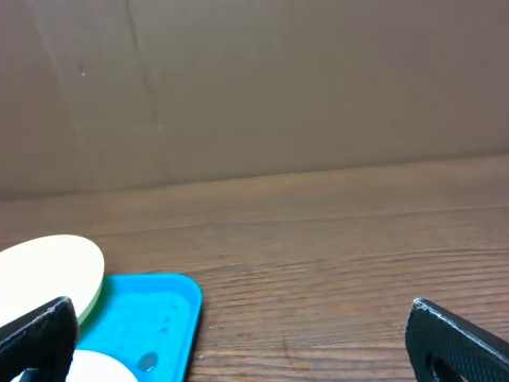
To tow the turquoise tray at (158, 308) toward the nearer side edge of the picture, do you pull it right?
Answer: no
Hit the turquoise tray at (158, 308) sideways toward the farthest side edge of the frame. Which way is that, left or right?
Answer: right
